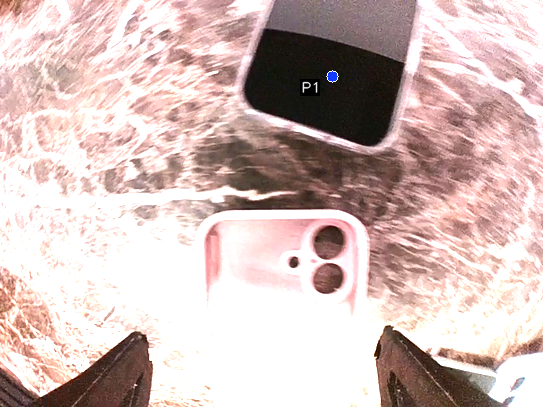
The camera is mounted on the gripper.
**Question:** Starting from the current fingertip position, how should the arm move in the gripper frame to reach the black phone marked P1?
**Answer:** Right 2.9 cm, up 8.7 cm, forward 6.7 cm.

